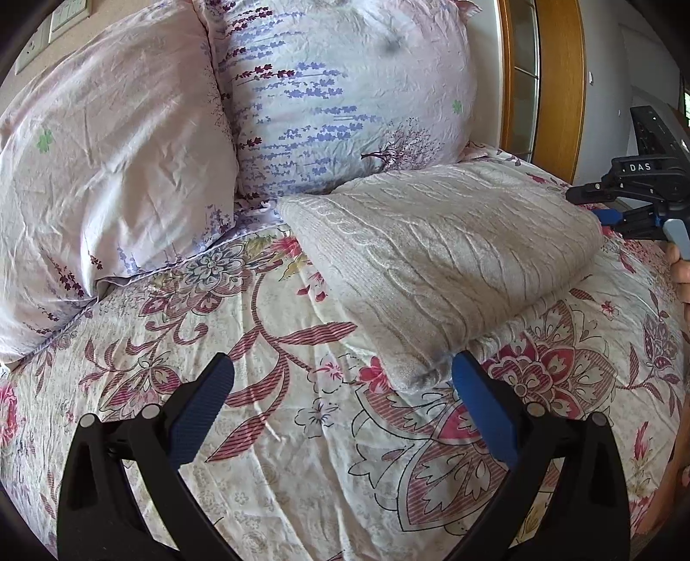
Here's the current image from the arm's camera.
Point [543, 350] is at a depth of 143mm.
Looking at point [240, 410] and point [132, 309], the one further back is point [132, 309].
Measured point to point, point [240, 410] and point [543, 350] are 204mm apart.
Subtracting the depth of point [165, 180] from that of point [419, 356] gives -83mm.
